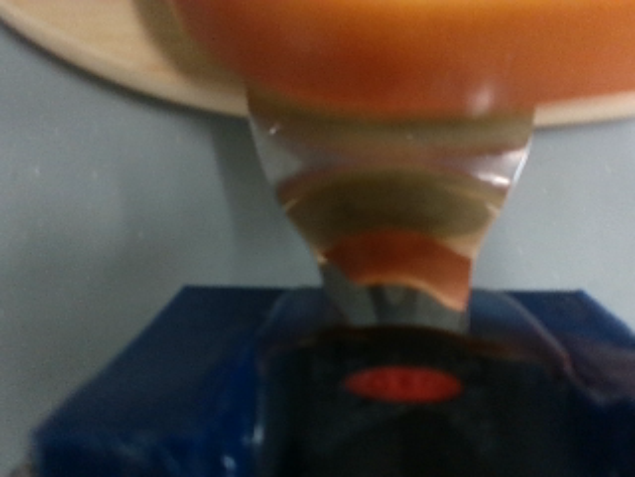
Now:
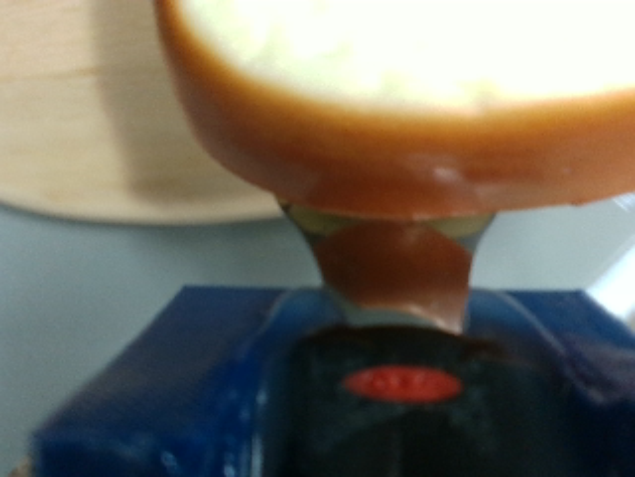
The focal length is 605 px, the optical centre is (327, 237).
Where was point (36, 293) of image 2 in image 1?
[134, 214]
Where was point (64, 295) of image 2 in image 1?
[168, 221]
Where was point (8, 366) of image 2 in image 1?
[96, 299]
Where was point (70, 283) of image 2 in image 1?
[176, 207]
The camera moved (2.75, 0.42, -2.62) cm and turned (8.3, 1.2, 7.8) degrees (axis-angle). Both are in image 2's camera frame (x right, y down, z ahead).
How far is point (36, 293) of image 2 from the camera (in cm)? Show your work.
In image 1: (134, 214)
Lens distortion: small
Corrected for the turn = (134, 214) rotated by (-8.3, -1.2, -7.8) degrees = (123, 330)
Disparity in x = 123 - 36 = 87 px
Pixels from centre = 123 - 327 = -204 px
Depth = (focal length · move right - pixels from centre · move ahead) / disparity = (605 · 2.75 - (-204) · (-2.62)) / 87 = (1663.75 - 534.48) / 87 = 1129.27 / 87 = 13.0 cm
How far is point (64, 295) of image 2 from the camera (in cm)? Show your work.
In image 1: (168, 221)
Lens distortion: small
Corrected for the turn = (168, 221) rotated by (-8.3, -1.2, -7.8) degrees = (158, 332)
Disparity in x = 158 - 64 = 94 px
Pixels from centre = 158 - 327 = -169 px
Depth = (focal length · move right - pixels from centre · move ahead) / disparity = (605 · 2.75 - (-169) · (-2.62)) / 94 = (1663.75 - 442.78) / 94 = 1220.97 / 94 = 13.0 cm
